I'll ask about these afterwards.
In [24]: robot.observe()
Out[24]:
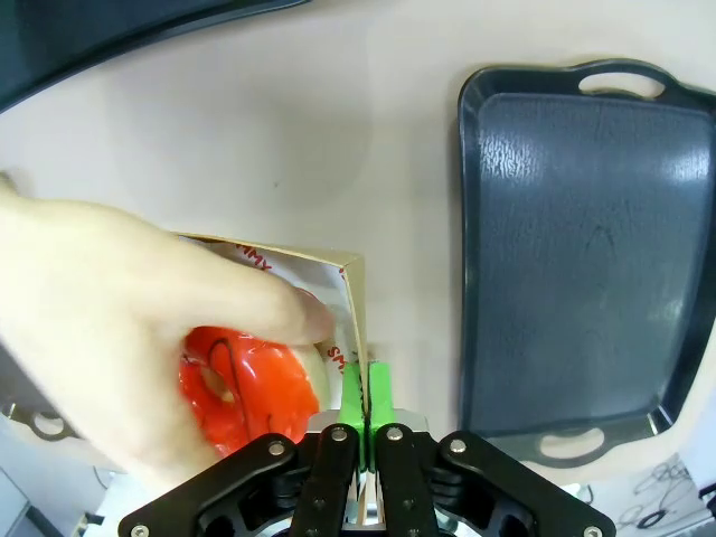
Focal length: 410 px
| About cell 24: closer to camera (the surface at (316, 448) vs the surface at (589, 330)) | the surface at (316, 448) |
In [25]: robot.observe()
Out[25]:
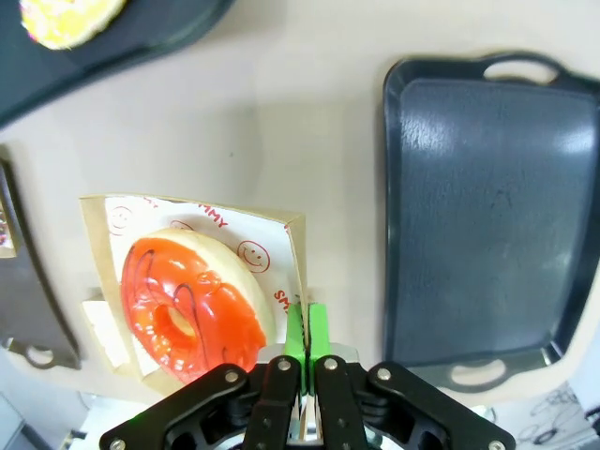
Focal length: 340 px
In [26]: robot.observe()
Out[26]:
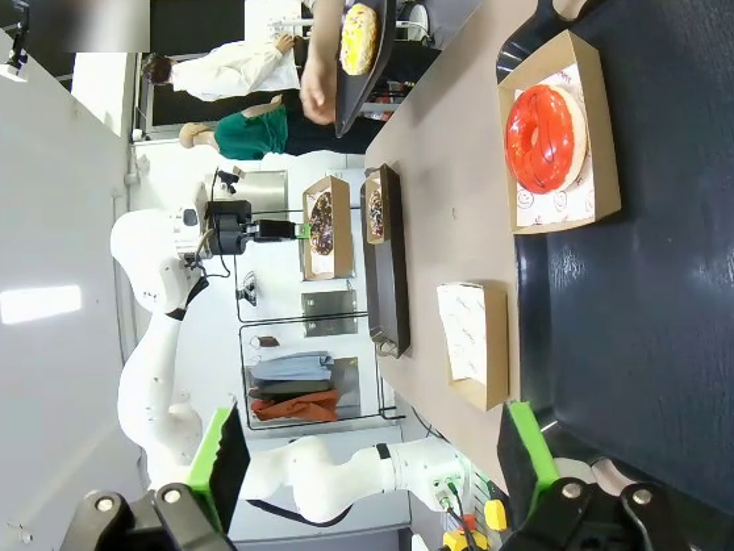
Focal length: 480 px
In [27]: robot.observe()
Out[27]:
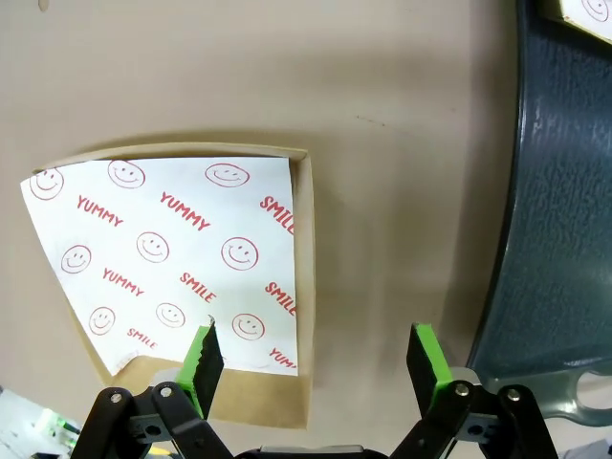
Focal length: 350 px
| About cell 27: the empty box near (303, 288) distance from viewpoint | 15.9 centimeters |
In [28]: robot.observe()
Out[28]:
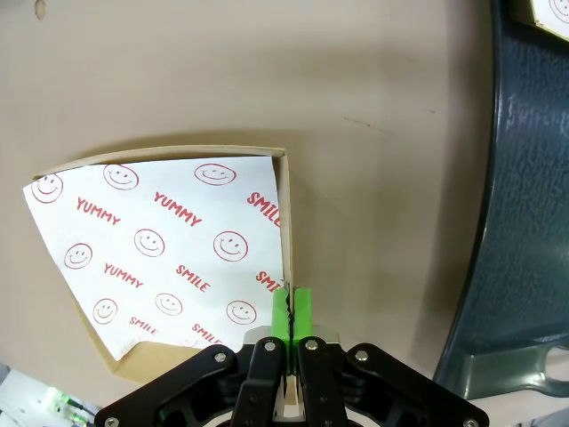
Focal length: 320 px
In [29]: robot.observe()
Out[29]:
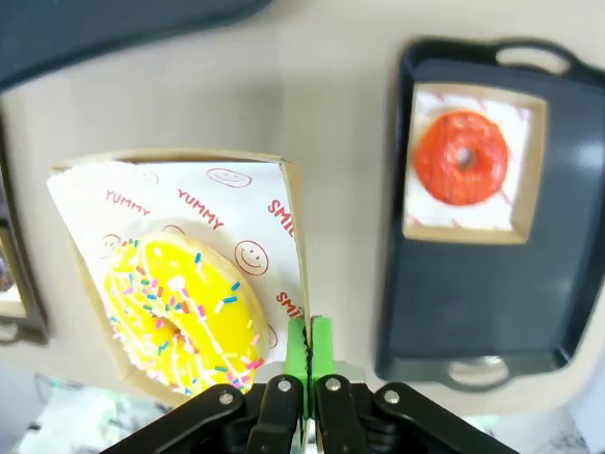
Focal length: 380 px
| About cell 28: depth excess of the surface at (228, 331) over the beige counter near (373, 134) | 5.2 centimeters |
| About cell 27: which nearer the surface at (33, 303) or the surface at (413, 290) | the surface at (413, 290) |
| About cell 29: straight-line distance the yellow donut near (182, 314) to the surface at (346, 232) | 26.6 centimeters |
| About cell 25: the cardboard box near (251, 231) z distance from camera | 14.5 centimeters |
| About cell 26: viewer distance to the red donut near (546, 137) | 34.0 centimeters |
